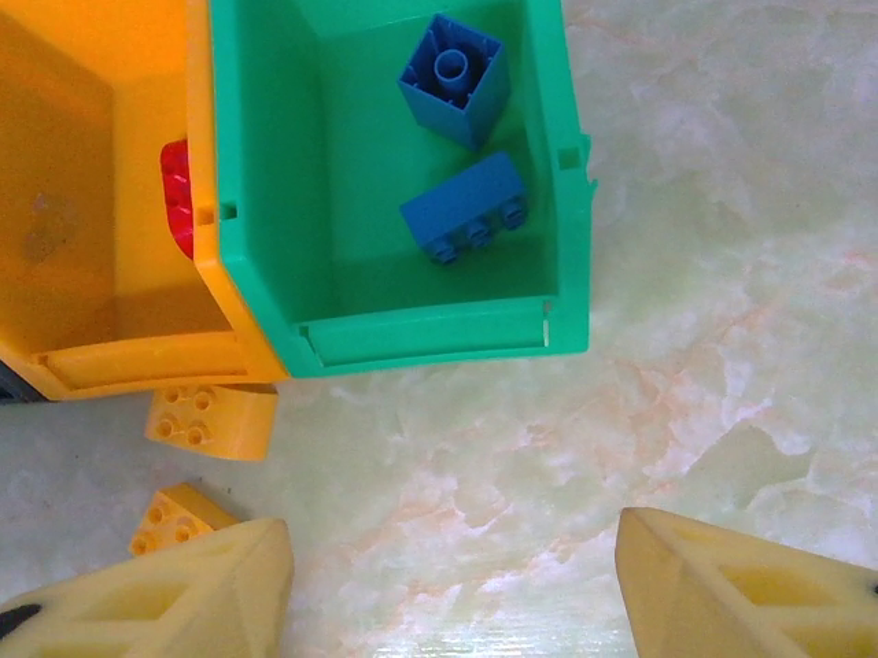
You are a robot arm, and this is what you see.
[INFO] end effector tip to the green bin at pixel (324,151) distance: 0.210 meters
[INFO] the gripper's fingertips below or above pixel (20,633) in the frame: Above
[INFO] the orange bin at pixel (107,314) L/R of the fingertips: Left
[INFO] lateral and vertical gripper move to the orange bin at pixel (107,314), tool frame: 0.171 meters left, 0.033 meters down
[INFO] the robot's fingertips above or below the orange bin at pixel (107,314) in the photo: Below
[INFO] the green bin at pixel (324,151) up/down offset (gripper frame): 0.043 meters up
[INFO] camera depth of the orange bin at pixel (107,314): 0.268 meters
